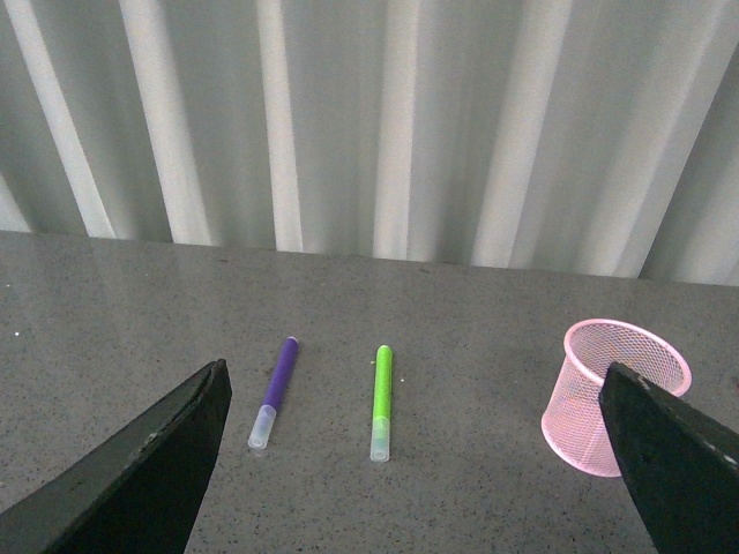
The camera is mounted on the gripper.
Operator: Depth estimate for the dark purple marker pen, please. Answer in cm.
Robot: About 45 cm.
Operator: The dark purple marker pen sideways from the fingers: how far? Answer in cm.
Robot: That's 9 cm to the left.
